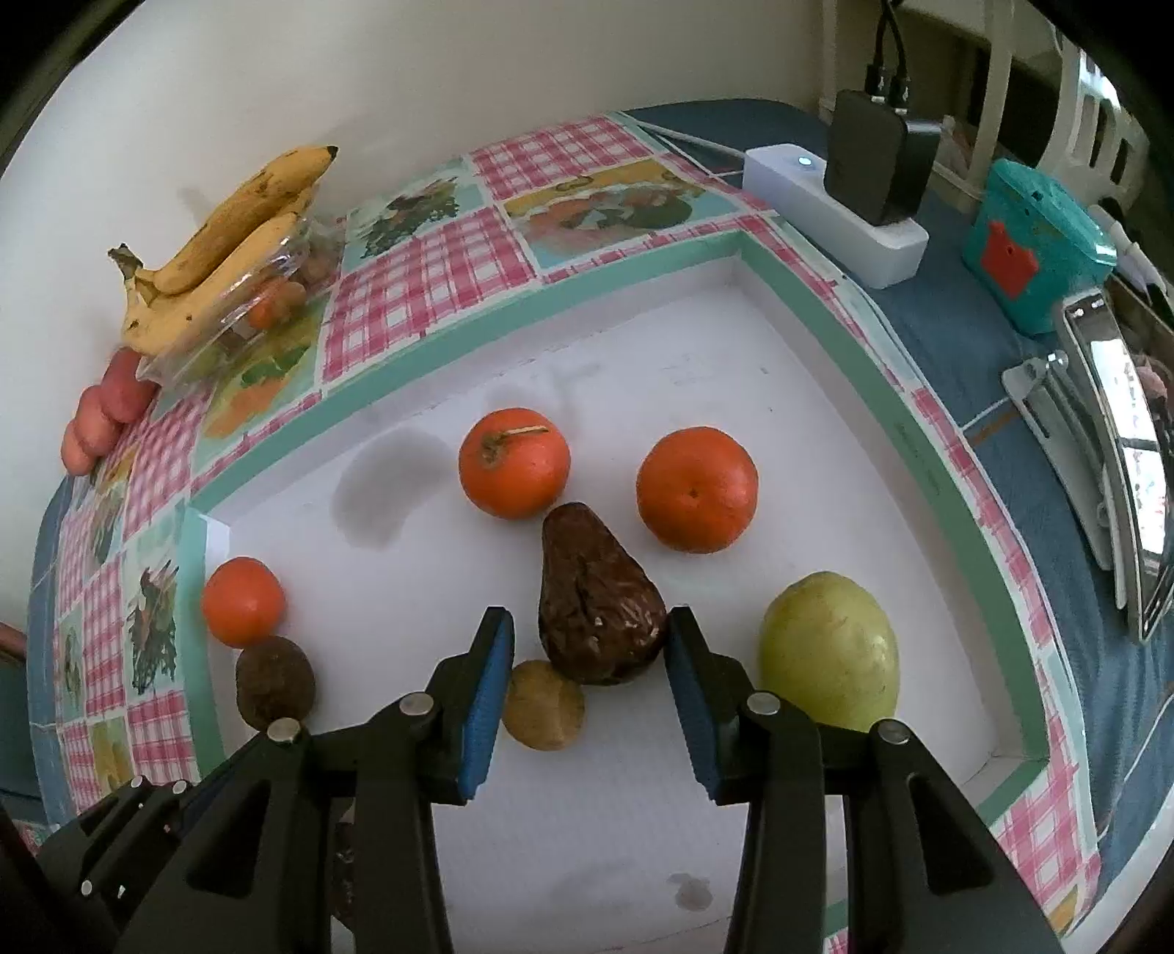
A curtain drawn across the picture starting from the left side would cover which first, the tan fruit at (295, 170) or the small brown fruit at (544, 704)? the tan fruit
If the camera turned away from the green fruit at (825, 641) by mistake, from which edge of the view would the green fruit at (825, 641) leave, right or left? right
Looking through the camera, which side of the green fruit at (825, 641) does the small brown fruit at (544, 704) sit on, right or left? left
Which of the small brown fruit at (544, 704) or the tan fruit at (295, 170) sits with a smaller gap to the image's upper border? the tan fruit
If the box drawn around the tan fruit at (295, 170) is expanded until it covers the dark wrinkled avocado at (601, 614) too, which vertical edge of the box stays where it was, the left or right one? left
After a quarter turn clockwise of the image, which of the dark wrinkled avocado or the tan fruit at (295, 170) lies closer to the right edge? the tan fruit
